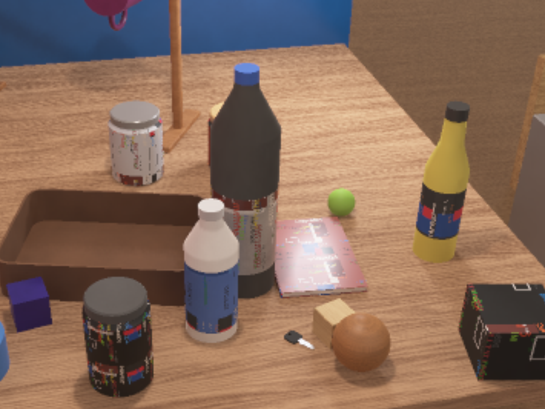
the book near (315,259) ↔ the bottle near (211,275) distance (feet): 0.8
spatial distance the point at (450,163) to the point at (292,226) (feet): 0.8
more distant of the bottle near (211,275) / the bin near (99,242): bin
